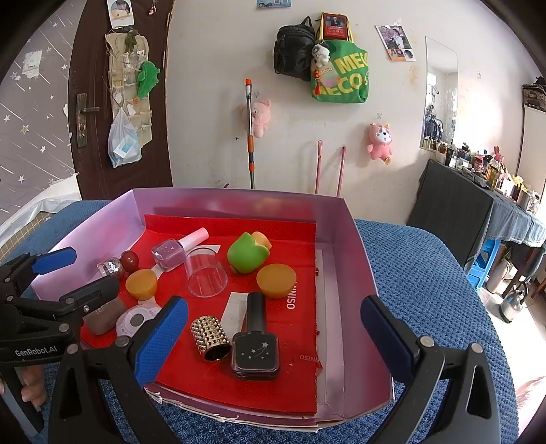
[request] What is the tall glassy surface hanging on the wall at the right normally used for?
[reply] Seeing your reflection
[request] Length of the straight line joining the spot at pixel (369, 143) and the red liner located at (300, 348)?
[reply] Looks like 1.312 meters.
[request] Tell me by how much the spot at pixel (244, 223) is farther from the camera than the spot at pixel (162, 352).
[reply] It's 0.196 meters farther away.
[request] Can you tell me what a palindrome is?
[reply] A palindrome is a word or phrase that reads the same forwards and backwards, such as 'level'.
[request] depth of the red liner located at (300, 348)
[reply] It's 0.152 meters away.
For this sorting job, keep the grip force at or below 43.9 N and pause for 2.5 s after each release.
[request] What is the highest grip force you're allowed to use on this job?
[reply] I'm allowed to use a grip force of up to 43.9 N.
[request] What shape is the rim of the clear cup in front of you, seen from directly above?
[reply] Round
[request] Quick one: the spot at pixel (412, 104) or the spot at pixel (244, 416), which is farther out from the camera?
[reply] My answer is the spot at pixel (412, 104).
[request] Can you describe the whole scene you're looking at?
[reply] A large pinkish-purple container with a red lining sits on a dark blue textured cloth, holding a clear cup, a green and orange toy-like item, a black object and several other small things. Black gripper parts with blue pads reach in from the left and right. Behind it are a pale wall with hanging bags and pink plush toys, a dark door, and a cluttered table to the right.
